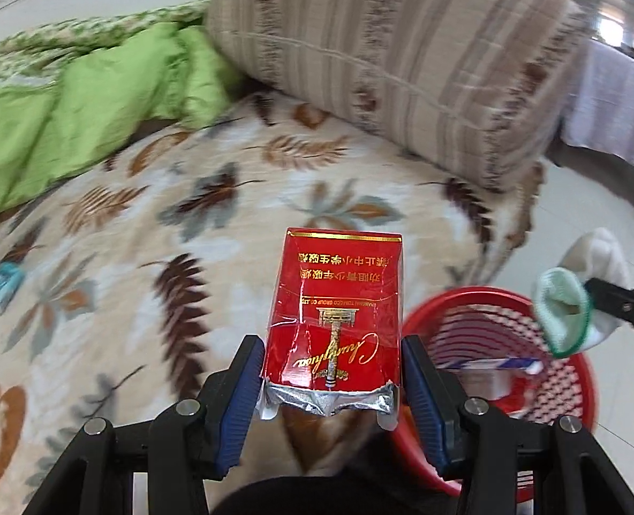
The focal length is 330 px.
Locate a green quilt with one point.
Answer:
[39, 137]

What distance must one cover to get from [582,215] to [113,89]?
171.9cm

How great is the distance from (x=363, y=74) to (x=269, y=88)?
428mm

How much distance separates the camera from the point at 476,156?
0.392 meters

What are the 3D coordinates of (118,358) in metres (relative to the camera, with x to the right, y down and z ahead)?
(-0.186, 0.093, 0.256)

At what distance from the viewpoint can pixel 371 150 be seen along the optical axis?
0.529 metres

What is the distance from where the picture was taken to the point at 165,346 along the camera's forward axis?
0.266 metres

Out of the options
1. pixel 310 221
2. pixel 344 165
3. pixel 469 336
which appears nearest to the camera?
pixel 469 336

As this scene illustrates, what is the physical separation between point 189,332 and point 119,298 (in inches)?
4.22

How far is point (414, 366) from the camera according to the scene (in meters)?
0.097

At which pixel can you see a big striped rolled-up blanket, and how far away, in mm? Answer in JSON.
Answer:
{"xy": [387, 62], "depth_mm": 431}

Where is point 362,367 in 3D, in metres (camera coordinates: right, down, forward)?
(0.016, 0.038, 0.108)

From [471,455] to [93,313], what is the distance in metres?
0.364

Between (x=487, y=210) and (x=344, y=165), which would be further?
(x=344, y=165)

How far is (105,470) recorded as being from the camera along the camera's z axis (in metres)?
0.050

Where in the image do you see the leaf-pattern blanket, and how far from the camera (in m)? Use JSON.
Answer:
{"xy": [109, 276], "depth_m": 0.334}

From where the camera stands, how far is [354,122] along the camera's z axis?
0.593m

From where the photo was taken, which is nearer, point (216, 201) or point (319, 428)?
point (319, 428)

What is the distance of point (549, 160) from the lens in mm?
1454

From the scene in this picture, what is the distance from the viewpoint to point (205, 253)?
1.166ft

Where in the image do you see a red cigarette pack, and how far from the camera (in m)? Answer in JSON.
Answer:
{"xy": [337, 313], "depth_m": 0.121}
